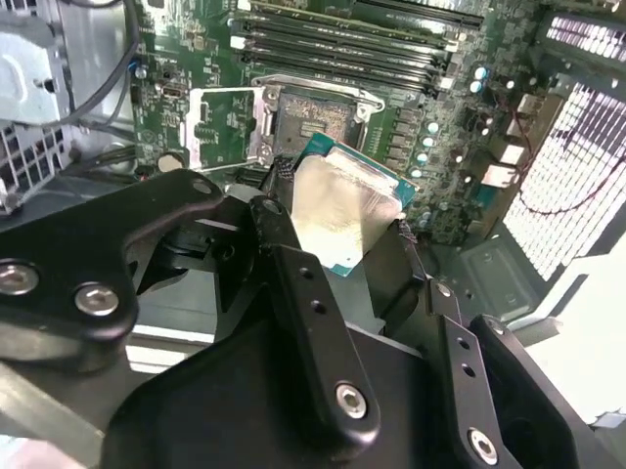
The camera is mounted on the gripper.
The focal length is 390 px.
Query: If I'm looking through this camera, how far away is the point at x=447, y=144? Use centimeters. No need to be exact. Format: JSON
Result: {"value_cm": 32}
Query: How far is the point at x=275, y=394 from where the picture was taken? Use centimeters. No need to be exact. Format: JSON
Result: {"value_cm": 6}
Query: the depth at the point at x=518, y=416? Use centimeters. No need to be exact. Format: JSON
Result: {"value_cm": 9}
